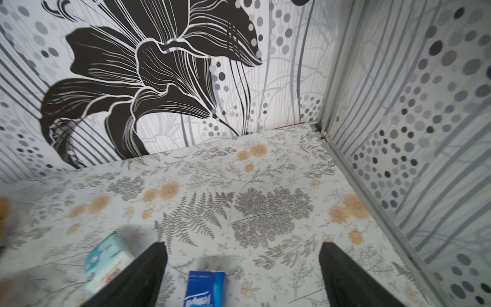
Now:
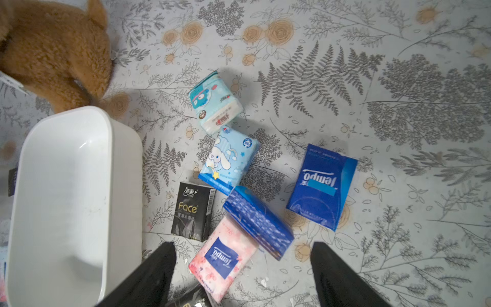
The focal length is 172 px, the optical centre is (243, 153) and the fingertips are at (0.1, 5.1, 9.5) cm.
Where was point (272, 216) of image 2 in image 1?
out of view
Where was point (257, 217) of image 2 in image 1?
out of view
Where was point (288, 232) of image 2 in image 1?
out of view
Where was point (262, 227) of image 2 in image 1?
out of view
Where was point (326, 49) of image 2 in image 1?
[201, 195]
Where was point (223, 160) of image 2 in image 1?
out of view
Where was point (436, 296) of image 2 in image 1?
out of view
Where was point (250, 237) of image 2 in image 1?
out of view
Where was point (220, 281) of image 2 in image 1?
out of view
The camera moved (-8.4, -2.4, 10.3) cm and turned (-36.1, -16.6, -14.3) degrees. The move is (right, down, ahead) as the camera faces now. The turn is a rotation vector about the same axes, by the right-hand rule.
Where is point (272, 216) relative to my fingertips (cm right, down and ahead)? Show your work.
Same point in image 1: out of view, so can't triangulate
Depth: about 17.4 cm
Right of the camera: about 3.0 cm
Down from the camera: about 5.9 cm
From the fingertips = (right, down, depth) - fingertips = (3.0, 5.9, 17.4) - (0.1, 5.1, 9.5) = (2.9, 0.8, 7.9) cm
Is that point where the fingertips would close? no
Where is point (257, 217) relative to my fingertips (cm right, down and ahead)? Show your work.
Same point in image 1: out of view, so can't triangulate
Depth: about 17.2 cm
Right of the camera: about 1.5 cm
Down from the camera: about 5.9 cm
From the fingertips = (right, down, depth) - fingertips = (1.5, 5.9, 17.2) - (0.1, 5.1, 9.5) = (1.4, 0.8, 7.7) cm
Is that point where the fingertips would close? no
